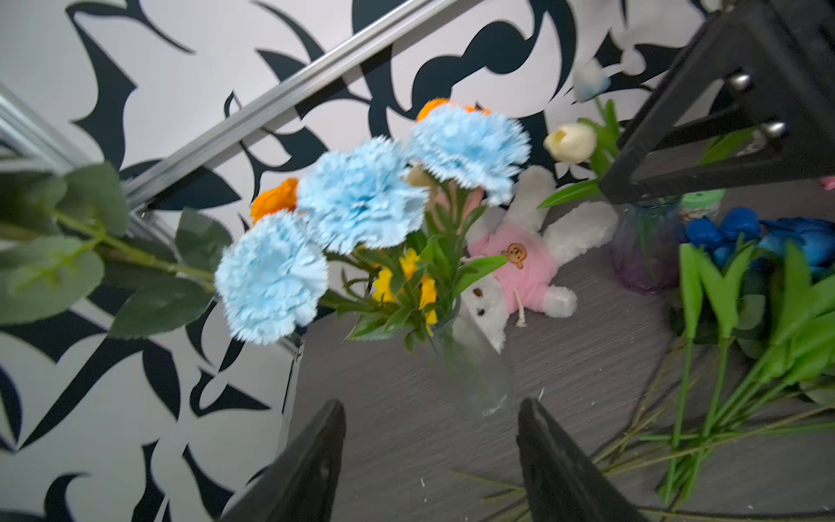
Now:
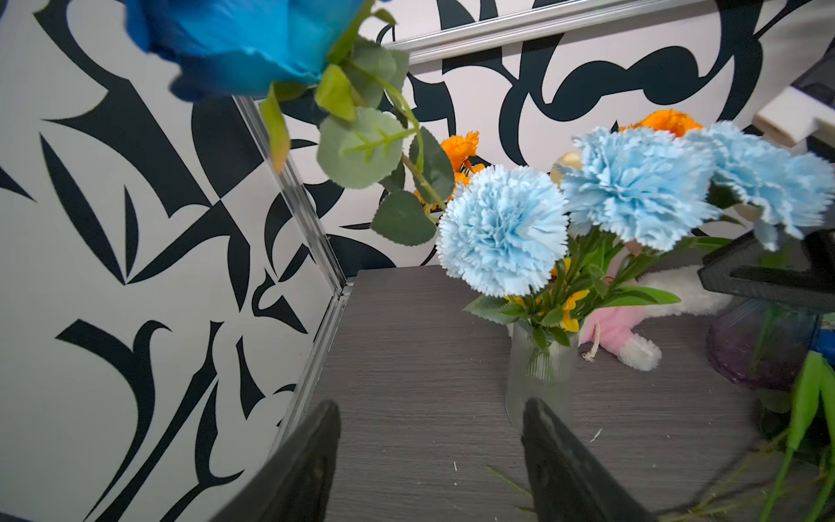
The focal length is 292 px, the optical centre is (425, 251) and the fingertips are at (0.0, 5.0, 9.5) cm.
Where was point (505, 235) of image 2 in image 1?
[251, 288]
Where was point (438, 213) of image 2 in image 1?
[214, 283]
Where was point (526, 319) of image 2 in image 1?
[407, 326]
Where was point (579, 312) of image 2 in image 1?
[438, 302]
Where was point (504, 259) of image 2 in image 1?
[258, 309]
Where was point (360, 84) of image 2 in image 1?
[30, 218]
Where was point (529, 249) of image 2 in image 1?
[274, 292]
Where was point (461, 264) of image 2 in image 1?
[238, 324]
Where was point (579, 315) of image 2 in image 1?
[436, 305]
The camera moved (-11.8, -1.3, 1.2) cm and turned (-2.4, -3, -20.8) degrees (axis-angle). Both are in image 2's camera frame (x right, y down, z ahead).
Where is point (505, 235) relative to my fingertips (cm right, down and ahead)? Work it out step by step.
Same point in image 1: (251, 288)
Lens distortion: small
Without the rotation = (251, 288) rotated by (2.4, 3, 20.8) degrees = (271, 215)
Disparity in x = 271 − 505 = -234 px
Pixels from centre = 271 − 425 = -154 px
Depth = (focal length × move right − pixels from centre × move ahead) / disparity = (292 × (-11.8) − (-154) × 1.2) / (-234) = (-3445.6 − (-184.8)) / (-234) = -3260.8 / (-234) = 13.9 cm
Right of the camera = (x − centre x) × depth / focal length = (505 − 425) × 13.9 / 292 = 3.8 cm
Down from the camera = (y − centre y) × depth / focal length = (235 − 251) × 13.9 / 292 = -0.8 cm
Offset = (right, down, depth) − fingertips = (3.8, -0.8, 13.9) − (0.0, 5.0, 9.5) = (3.8, -5.8, 4.4) cm
Is that point where the fingertips would close? no
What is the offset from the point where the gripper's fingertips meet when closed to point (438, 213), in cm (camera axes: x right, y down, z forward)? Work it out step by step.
Same point in image 1: (214, 283)
Lens distortion: small
Without the rotation = (214, 283) rotated by (2.4, 3, 20.8) degrees = (240, 198)
Disparity in x = 240 − 438 = -198 px
Pixels from centre = 240 − 425 = -185 px
Depth = (focal length × move right − pixels from centre × move ahead) / disparity = (292 × (-11.8) − (-185) × 1.2) / (-198) = (-3445.6 − (-222)) / (-198) = -3223.6 / (-198) = 16.3 cm
Right of the camera = (x − centre x) × depth / focal length = (438 − 425) × 16.3 / 292 = 0.7 cm
Down from the camera = (y − centre y) × depth / focal length = (213 − 251) × 16.3 / 292 = -2.1 cm
Offset = (right, down, depth) − fingertips = (0.7, -2.1, 16.3) − (0.0, 5.0, 9.5) = (0.7, -7.1, 6.8) cm
Is that point where the fingertips would close? no
